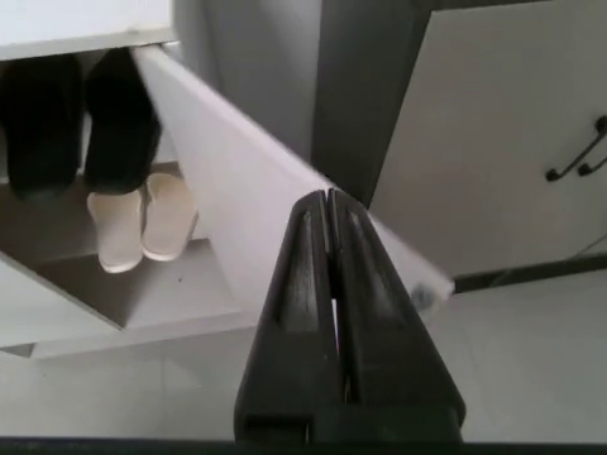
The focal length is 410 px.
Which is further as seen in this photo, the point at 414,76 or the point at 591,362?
the point at 591,362

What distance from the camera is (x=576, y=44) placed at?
15.31 inches

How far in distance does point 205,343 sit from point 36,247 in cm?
47.0

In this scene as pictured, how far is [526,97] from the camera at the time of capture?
0.442 m

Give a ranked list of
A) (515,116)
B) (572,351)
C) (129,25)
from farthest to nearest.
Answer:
(572,351) > (515,116) > (129,25)

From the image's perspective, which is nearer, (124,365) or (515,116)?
(515,116)

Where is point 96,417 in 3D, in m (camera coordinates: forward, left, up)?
(0.981, 0.488, -0.450)

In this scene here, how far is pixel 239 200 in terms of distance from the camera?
0.353 m

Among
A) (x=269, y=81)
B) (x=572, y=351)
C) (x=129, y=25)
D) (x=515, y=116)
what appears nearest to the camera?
(x=129, y=25)

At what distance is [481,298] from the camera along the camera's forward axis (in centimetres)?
109.6

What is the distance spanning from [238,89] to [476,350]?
0.832 meters

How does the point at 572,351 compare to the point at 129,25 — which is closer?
the point at 129,25

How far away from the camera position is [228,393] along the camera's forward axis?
1.004 meters

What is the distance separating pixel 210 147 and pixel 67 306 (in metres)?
0.544

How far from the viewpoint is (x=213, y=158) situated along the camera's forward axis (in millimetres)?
338

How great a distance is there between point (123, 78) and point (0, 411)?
90.5 cm

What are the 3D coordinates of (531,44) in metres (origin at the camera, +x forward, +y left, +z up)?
(0.376, -0.205, 0.164)

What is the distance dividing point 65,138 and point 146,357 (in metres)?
0.677

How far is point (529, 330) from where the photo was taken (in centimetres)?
106.5

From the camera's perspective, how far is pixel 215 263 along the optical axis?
963 millimetres

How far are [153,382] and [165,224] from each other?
1.612ft

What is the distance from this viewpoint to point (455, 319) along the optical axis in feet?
3.520

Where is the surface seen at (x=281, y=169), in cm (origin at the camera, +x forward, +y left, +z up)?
(24.8, 1.3, 3.4)
